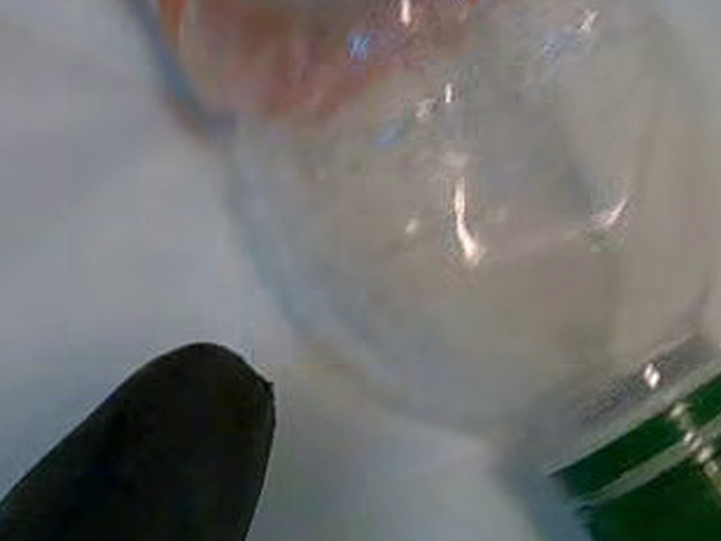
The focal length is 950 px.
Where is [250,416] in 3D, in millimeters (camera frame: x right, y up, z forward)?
(-11, -15, 100)

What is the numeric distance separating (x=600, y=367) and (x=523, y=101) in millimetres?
44

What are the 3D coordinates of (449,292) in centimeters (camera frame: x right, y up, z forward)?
(1.4, -0.4, 14.6)

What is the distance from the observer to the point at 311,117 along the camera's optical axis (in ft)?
0.465

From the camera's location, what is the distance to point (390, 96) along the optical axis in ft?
0.463

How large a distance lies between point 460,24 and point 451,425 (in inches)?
2.33

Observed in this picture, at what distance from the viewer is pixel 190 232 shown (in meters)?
0.147

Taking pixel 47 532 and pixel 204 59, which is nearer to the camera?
pixel 47 532

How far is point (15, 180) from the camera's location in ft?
0.482

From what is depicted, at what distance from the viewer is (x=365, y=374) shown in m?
0.148

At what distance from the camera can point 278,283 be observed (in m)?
0.148

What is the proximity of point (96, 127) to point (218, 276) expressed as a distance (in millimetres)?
29

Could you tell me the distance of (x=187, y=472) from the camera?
0.280 feet

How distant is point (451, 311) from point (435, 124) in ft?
0.092

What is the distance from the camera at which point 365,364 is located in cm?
14.9

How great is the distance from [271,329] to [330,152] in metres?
0.027

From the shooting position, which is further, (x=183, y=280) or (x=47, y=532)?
(x=183, y=280)

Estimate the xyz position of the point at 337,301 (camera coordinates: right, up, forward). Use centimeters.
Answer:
(-0.3, -0.5, 14.8)

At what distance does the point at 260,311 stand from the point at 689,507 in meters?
0.067

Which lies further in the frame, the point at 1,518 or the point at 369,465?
the point at 369,465

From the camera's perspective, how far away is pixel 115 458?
79 millimetres
